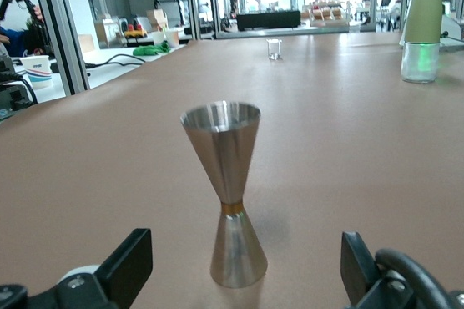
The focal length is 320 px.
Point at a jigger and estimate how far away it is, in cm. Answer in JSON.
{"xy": [220, 129], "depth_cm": 17.5}
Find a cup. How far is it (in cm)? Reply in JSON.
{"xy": [37, 63], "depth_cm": 94.7}
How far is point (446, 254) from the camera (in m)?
0.23
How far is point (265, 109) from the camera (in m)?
0.58
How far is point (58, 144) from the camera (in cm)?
47.7
